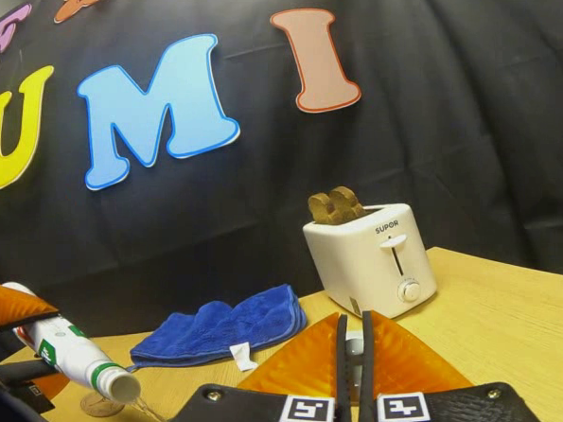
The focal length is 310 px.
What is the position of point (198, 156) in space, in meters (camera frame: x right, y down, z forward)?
(-0.167, -0.116, 0.572)

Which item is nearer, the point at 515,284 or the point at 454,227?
the point at 515,284

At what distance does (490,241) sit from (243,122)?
578 millimetres

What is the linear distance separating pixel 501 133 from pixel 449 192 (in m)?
0.187

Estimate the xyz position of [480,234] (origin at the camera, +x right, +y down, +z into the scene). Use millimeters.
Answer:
(404, 64, 527)

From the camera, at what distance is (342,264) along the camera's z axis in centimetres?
37.3

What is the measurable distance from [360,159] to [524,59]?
0.416 m

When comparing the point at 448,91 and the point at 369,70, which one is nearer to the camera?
the point at 448,91

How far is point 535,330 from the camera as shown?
0.630ft

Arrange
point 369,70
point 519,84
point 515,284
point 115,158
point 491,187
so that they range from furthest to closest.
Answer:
1. point 369,70
2. point 115,158
3. point 491,187
4. point 519,84
5. point 515,284

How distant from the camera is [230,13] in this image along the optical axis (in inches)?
23.53

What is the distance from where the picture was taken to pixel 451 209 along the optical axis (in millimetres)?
573

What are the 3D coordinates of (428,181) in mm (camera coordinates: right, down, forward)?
(320, -71, 605)

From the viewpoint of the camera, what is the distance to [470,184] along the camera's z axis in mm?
525

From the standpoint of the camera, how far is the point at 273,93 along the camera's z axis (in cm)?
59.6

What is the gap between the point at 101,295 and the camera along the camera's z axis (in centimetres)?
54.8

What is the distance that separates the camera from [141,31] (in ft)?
1.846

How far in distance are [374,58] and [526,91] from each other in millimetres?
390

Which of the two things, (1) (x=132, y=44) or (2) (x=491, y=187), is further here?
(1) (x=132, y=44)

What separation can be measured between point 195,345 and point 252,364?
103mm

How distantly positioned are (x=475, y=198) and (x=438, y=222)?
0.346ft

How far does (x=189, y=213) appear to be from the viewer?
0.569 meters

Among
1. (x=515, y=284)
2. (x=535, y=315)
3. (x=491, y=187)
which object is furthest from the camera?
(x=491, y=187)
